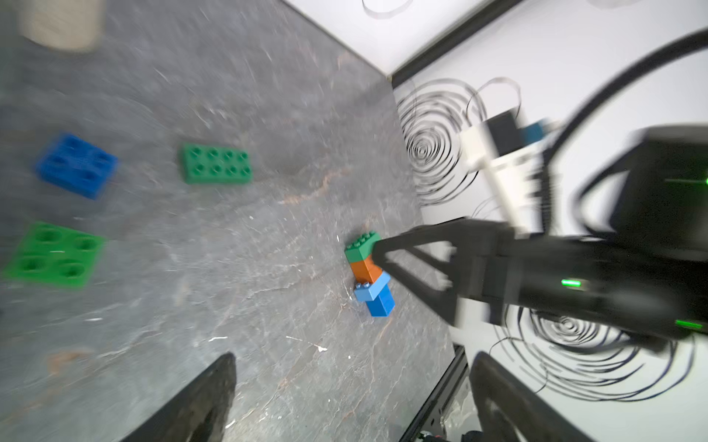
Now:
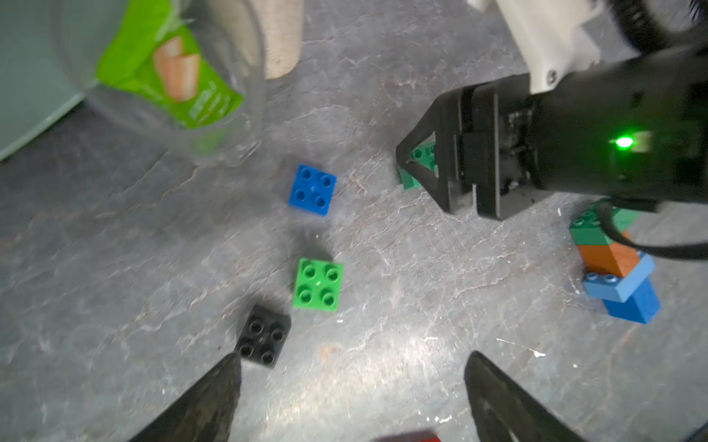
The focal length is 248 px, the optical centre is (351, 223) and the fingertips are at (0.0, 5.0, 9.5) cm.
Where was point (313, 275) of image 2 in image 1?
[54, 240]
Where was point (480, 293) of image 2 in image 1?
[273, 295]
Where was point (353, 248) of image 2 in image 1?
[130, 238]
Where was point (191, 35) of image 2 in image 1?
out of view
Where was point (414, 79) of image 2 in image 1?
[225, 112]
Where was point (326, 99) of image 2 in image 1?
[123, 92]
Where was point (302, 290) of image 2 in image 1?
[29, 257]
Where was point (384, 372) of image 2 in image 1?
[153, 379]
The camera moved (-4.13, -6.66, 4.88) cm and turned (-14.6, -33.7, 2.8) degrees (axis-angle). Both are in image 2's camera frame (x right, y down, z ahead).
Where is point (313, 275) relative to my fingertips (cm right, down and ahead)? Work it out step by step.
Same point in image 1: (54, 240)
Lens distortion: small
Corrected for the turn = (54, 240) rotated by (14.6, 33.7, -2.8) degrees = (276, 187)
Parallax in y = 187 - 275 = -88 px
Pixels from centre = 187 - 223 = -36 px
Depth = (focal length * move down - pixels from centre * move ahead) / parallax = (248 * (-6.66) - (-36) * 4.88) / (-88) = (-1651.68 - (-175.68)) / (-88) = -1476 / (-88) = 16.8 cm
Right of the camera ~ -2.5 cm
Down from the camera ~ 3.3 cm
From the fingertips = (right, down, depth) - fingertips = (-2.5, 3.3, 16.8) - (0.0, 5.0, 9.5) = (-2.5, -1.7, 7.3) cm
Would the fingertips close on that exact spot? no
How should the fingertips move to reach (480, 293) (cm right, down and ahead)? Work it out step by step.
Same point in image 1: (273, 295)
Lens distortion: small
Corrected for the turn = (273, 295) rotated by (14.6, 33.7, -2.8) degrees = (426, 228)
Parallax in y = 228 - 293 = -65 px
Pixels from centre = 228 - 223 = 5 px
Depth = (focal length * move down - pixels from centre * move ahead) / parallax = (248 * (-6.66) - 5 * 4.88) / (-65) = (-1651.68 - 24.4) / (-65) = -1676.08 / (-65) = 25.8 cm
Right of the camera ~ 13.5 cm
Down from the camera ~ 6.8 cm
From the fingertips = (right, down, depth) - fingertips = (13.5, 6.8, 25.8) - (0.0, 5.0, 9.5) = (13.5, 1.8, 16.3) cm
Would the fingertips close on that exact spot? no
